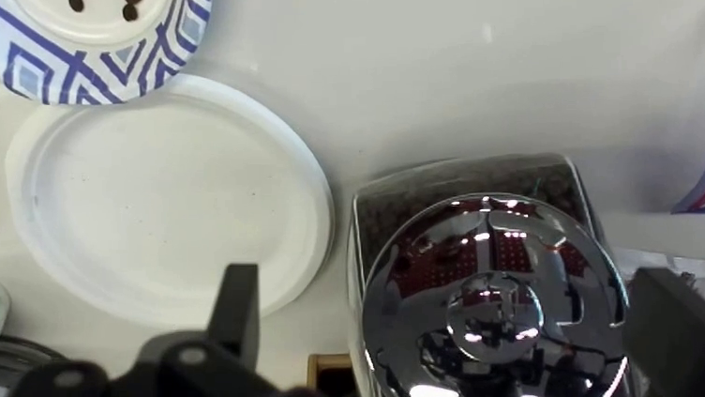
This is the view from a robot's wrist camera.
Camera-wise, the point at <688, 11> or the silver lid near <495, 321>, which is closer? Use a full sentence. In the depth comparison of the point at <688, 11> and the silver lid near <495, 321>, the closer one is the silver lid near <495, 321>.
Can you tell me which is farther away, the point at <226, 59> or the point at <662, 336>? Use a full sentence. Ranking the point at <226, 59> and the point at <662, 336> by depth, the farther comes out as the point at <226, 59>.
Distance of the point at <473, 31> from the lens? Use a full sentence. The z-distance from the camera to the point at <473, 31> is 42cm.
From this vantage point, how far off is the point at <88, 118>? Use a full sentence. The camera depth at the point at <88, 118> is 44cm.
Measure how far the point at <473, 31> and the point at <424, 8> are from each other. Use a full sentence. The point at <473, 31> and the point at <424, 8> are 3cm apart.
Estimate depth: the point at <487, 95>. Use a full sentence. The camera depth at the point at <487, 95> is 44cm.
